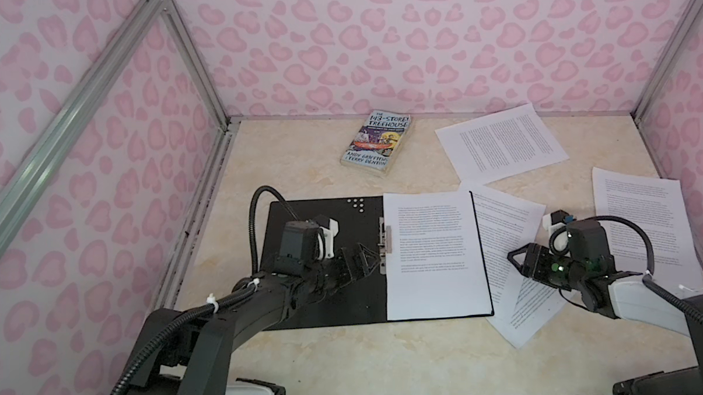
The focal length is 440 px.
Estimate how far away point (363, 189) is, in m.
1.080
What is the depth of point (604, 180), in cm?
109.0
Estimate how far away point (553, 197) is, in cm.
105.9
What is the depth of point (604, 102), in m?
1.257
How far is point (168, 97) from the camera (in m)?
1.025
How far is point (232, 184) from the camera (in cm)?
109.9
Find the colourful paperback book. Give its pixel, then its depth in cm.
(374, 145), 113.3 cm
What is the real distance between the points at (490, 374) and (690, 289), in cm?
41.8
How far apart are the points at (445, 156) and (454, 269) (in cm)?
31.8
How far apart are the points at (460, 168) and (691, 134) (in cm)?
57.3
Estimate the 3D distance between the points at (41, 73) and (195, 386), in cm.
56.2
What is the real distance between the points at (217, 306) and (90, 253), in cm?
44.0
